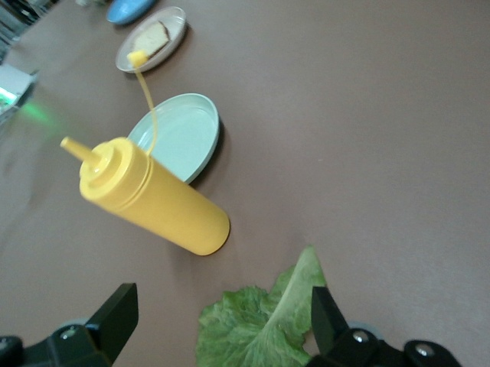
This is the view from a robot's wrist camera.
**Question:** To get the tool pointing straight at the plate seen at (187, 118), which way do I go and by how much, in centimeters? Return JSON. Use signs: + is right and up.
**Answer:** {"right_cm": -8, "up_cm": 13}

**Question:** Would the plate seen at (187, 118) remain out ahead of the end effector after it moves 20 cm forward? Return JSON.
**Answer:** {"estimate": true}

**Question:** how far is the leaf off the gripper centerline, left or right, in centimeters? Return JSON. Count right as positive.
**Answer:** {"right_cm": 2}

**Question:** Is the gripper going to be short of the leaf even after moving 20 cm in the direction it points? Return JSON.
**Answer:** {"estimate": false}

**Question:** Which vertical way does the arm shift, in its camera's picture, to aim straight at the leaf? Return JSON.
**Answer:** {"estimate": "down"}

